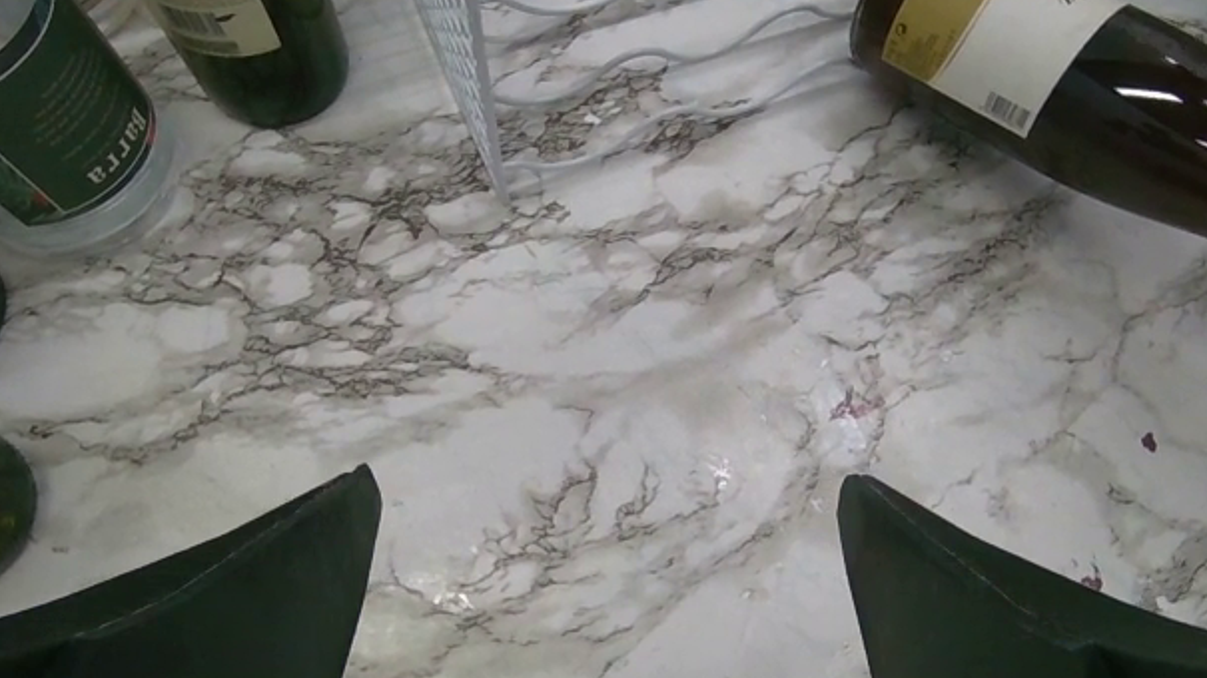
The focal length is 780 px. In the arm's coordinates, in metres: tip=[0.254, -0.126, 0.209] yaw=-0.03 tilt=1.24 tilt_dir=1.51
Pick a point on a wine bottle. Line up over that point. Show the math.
Wine bottle: pixel (84, 146)
Going straight down, the gripper lands at: (589, 602)
Offset right in the image: about -0.207 m
Offset up in the image: about 0.168 m
Image right, in the arm's axes = (cos(yaw), sin(yaw)) = (cos(-0.03), sin(-0.03)) = (1.000, -0.030)
Image up, in the arm's axes = (-sin(yaw), cos(yaw)) = (0.030, 1.000)
Move = offset right * image right + offset up * image up = -0.207 * (1.000, -0.030) + 0.168 * (0.030, 1.000) = (-0.202, 0.174) m
Target = tip + move = (0.254, -0.126) + (-0.202, 0.174) = (0.052, 0.048) m
Distance to move = sqrt((-0.202)^2 + 0.174^2) = 0.267 m
Lined up to begin with (within 0.02 m)? 0.267 >= 0.02, so no
